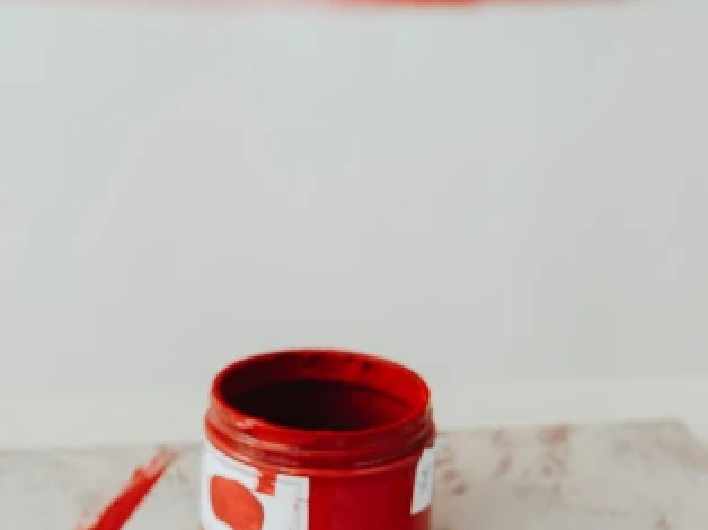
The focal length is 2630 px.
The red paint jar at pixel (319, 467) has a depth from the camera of 77cm.
